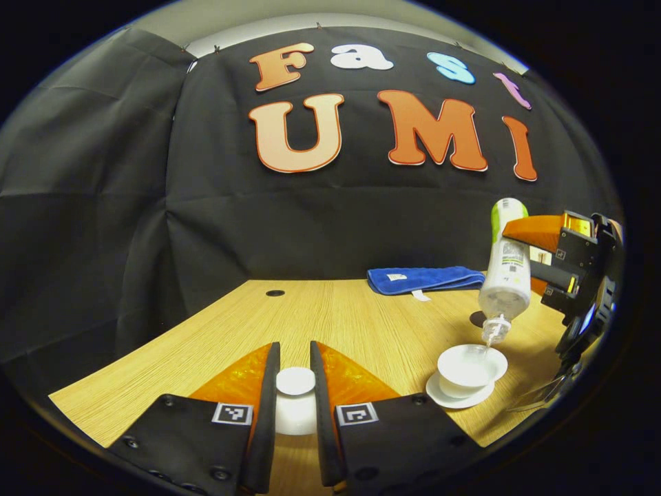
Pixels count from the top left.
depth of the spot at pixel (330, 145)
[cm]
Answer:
The depth is 60.7 centimeters.
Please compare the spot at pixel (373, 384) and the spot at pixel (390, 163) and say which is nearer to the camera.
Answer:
The spot at pixel (373, 384).
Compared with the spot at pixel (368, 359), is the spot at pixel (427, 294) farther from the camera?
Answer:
yep
